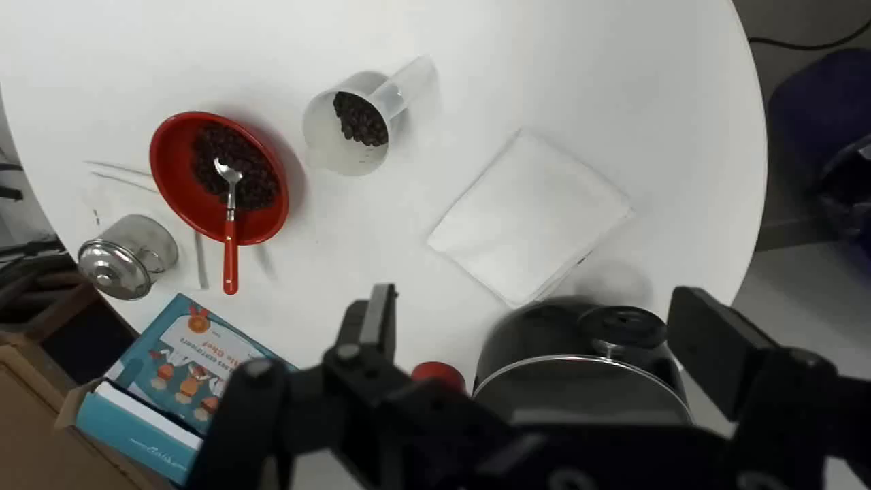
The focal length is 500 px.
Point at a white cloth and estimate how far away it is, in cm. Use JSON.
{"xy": [539, 208], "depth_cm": 52.4}
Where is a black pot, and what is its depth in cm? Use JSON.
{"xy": [576, 363], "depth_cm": 51.4}
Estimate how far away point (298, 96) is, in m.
0.527
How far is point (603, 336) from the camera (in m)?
0.497
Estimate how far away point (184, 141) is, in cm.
55.3
